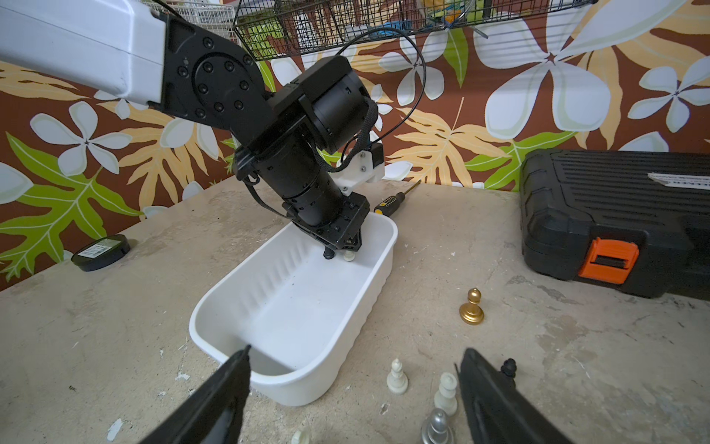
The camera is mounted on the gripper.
Is the spot at [229, 249] located more distant from the camera compared to the spot at [591, 231]?
yep
Which one's further back, the spot at [370, 365] or the spot at [386, 144]?
spot at [386, 144]
How far from the spot at [200, 417] is the spot at [370, 365]? I need it in millimeters. Roughly is fine.
218
